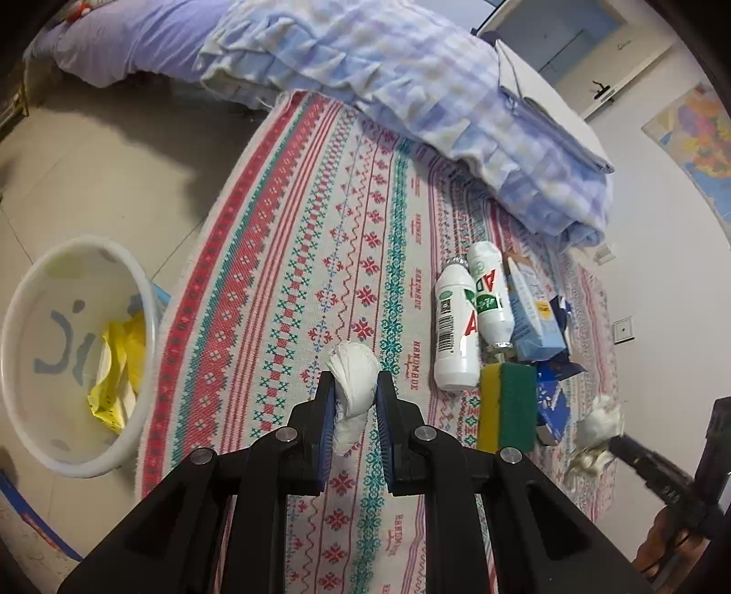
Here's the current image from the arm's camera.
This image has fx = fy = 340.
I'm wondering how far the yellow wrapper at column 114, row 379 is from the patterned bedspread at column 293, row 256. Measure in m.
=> 0.252 meters
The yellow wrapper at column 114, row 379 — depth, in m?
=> 0.235 meters
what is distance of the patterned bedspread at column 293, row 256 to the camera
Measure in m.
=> 0.219 meters
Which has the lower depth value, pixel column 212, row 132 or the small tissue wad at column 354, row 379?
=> the small tissue wad at column 354, row 379
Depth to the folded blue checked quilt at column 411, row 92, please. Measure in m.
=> 0.268 meters
